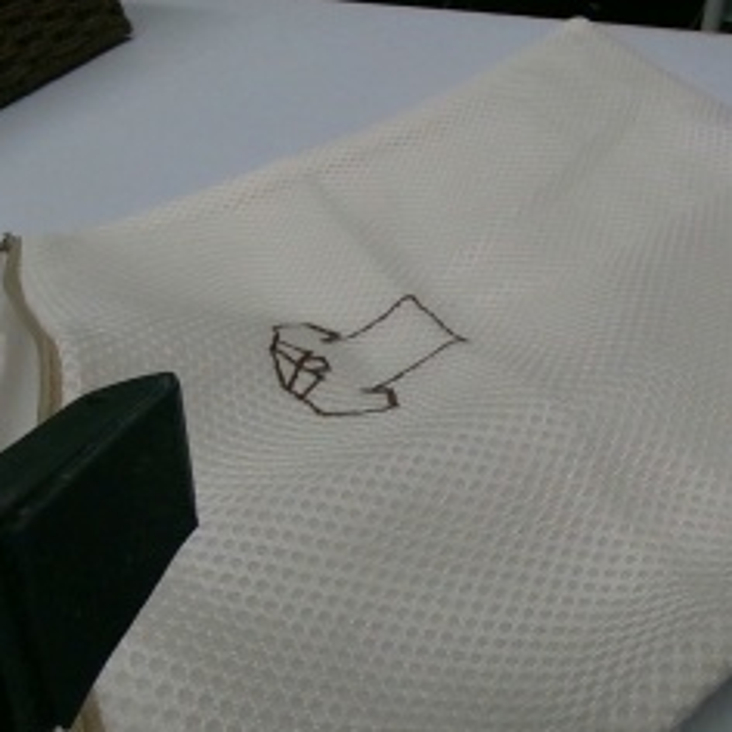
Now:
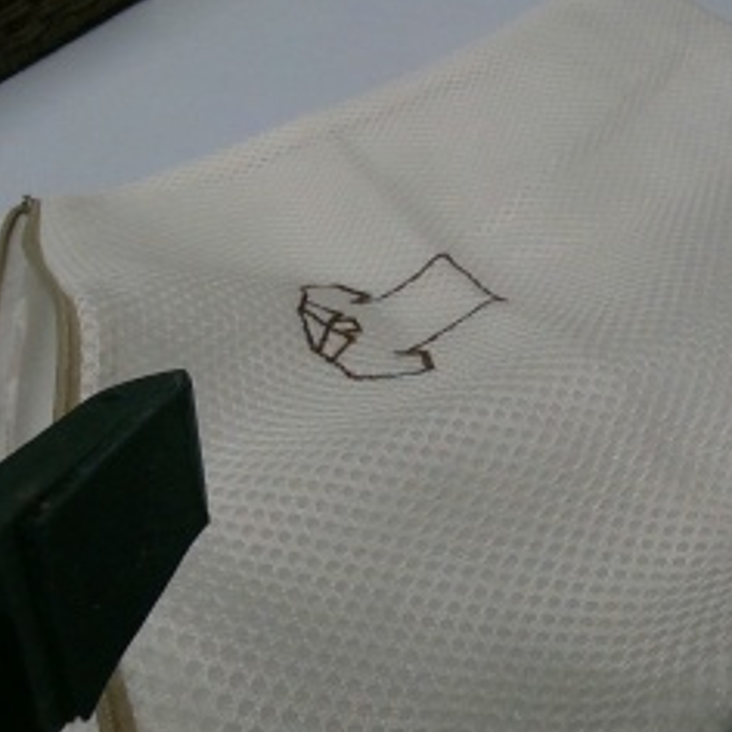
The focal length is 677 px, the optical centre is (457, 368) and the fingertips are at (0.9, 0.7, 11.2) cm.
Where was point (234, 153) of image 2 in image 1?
[211, 195]
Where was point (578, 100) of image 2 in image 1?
[539, 150]
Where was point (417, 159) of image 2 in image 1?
[386, 204]
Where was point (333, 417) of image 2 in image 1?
[301, 452]
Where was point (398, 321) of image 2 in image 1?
[365, 359]
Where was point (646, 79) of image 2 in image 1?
[603, 131]
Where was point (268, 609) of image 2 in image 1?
[236, 635]
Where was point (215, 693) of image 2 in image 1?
[184, 714]
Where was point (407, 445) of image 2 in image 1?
[370, 479]
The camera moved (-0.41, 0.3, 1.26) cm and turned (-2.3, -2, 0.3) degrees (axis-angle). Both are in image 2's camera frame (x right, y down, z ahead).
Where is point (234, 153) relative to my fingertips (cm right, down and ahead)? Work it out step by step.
Match in image 1: (211, 195)
Lens distortion: small
Corrected for the turn = (211, 195) rotated by (2.3, 2, -0.3) degrees = (234, 169)
Parallax in y = 169 - 153 = 16 px
Pixels from centre = 169 - 368 = -199 px
Depth = (focal length * move down - pixels from centre * move ahead) / parallax = (677 * 0.3 - (-199) * 1.26) / 16 = (203.1 - (-250.74)) / 16 = 453.84 / 16 = 28.4 cm
Right of the camera = (x - centre x) * depth / focal length = (234 - 457) * 28.4 / 677 = -9.4 cm
Down from the camera = (y - centre y) * depth / focal length = (153 - 368) * 28.4 / 677 = -9.0 cm
Offset = (right, down, depth) - fingertips = (-9.4, -9.0, 28.4) - (0.9, 0.7, 11.2) = (-10.3, -9.7, 17.2) cm
Between the fingers? no
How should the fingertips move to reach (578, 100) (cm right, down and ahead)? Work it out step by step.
Match in image 1: (539, 150)
Lens distortion: small
Corrected for the turn = (539, 150) rotated by (2.3, 2, -0.3) degrees = (563, 118)
Parallax in y = 118 - 100 = 18 px
Pixels from centre = 118 - 368 = -250 px
Depth = (focal length * move down - pixels from centre * move ahead) / parallax = (677 * 0.3 - (-250) * 1.26) / 18 = (203.1 - (-315)) / 18 = 518.1 / 18 = 28.8 cm
Right of the camera = (x - centre x) * depth / focal length = (578 - 457) * 28.8 / 677 = 5.1 cm
Down from the camera = (y - centre y) * depth / focal length = (100 - 368) * 28.8 / 677 = -11.4 cm
Offset = (right, down, depth) - fingertips = (5.1, -11.4, 28.8) - (0.9, 0.7, 11.2) = (4.2, -12.1, 17.6) cm
Between the fingers? no
